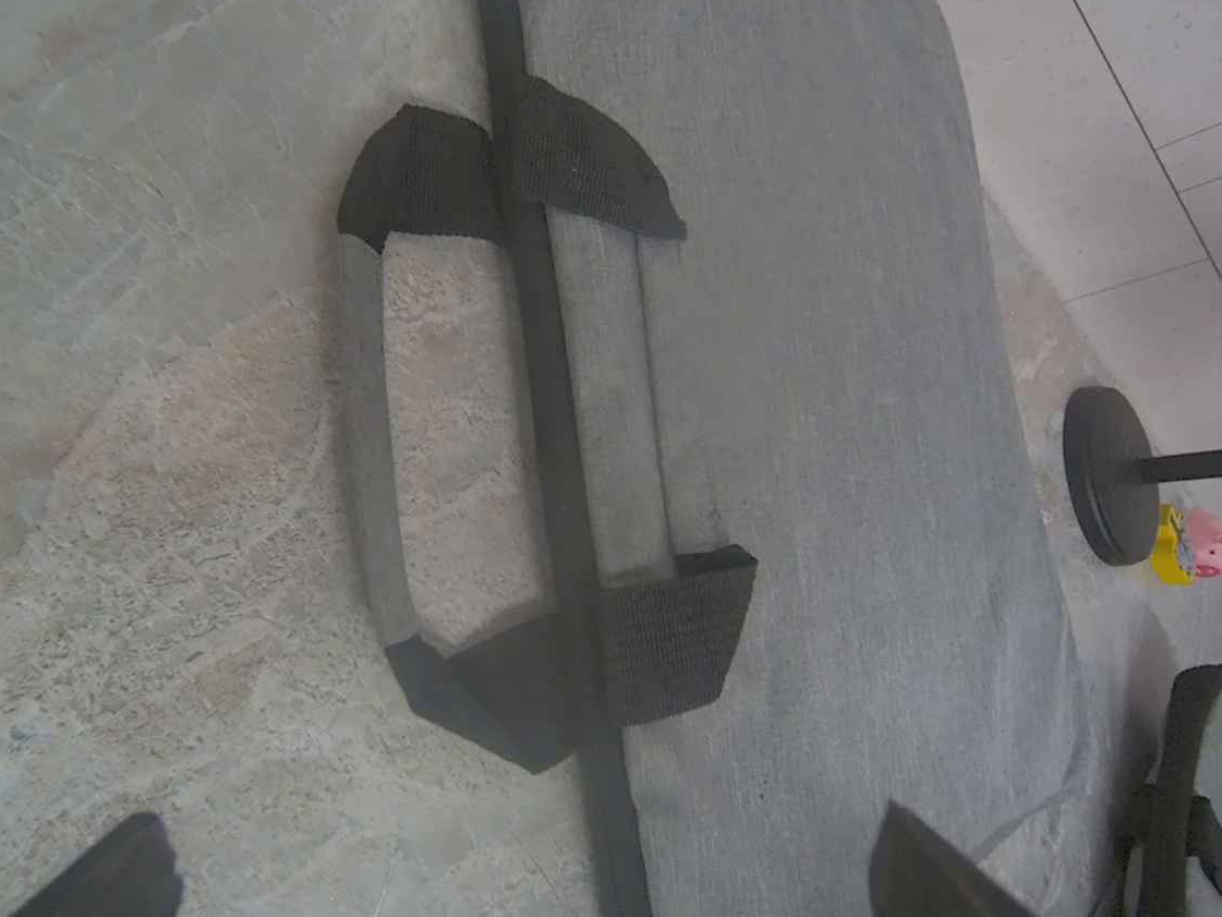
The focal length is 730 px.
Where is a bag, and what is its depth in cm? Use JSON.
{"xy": [799, 652], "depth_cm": 23.6}
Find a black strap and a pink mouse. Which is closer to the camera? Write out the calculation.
Black strap: at (676, 620), depth ~ 20.9 cm
Pink mouse: at (1206, 530), depth ~ 53.7 cm
Depths: 20.9 < 53.7
Answer: black strap
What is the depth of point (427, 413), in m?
0.211
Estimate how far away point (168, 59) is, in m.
0.190
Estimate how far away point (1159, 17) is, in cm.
39.1
